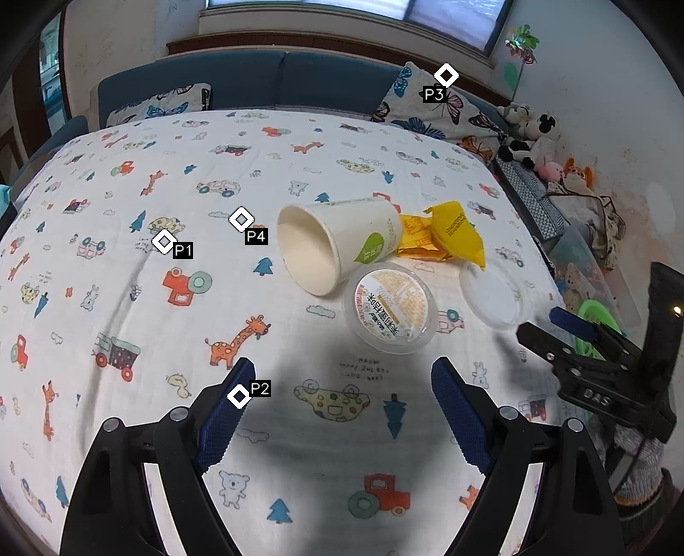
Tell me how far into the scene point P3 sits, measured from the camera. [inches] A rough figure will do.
Depth: 40 inches.
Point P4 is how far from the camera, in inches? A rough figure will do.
9 inches from the camera.
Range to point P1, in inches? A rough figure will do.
Depth: 8 inches.
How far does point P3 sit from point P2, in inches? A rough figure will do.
~65 inches
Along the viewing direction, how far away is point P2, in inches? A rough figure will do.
4 inches from the camera.
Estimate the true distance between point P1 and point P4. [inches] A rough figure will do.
About 3 inches apart.
